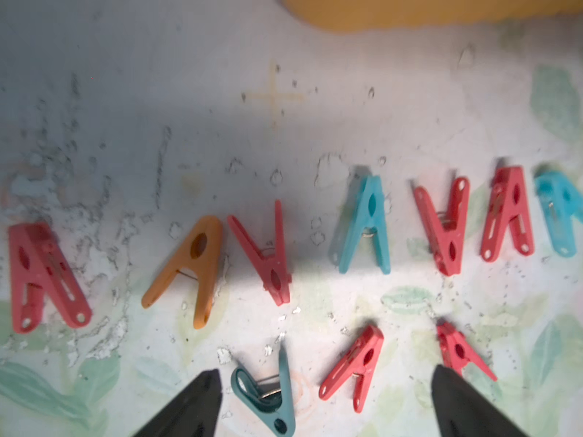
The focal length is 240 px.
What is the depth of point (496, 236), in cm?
15.3
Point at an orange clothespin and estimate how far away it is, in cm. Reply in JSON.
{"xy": [196, 255], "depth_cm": 13.2}
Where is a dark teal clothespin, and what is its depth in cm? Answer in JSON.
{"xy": [271, 405], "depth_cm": 15.7}
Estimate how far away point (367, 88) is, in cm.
13.7
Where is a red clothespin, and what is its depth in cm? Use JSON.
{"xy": [40, 270], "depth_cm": 12.3}
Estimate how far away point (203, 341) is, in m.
0.152
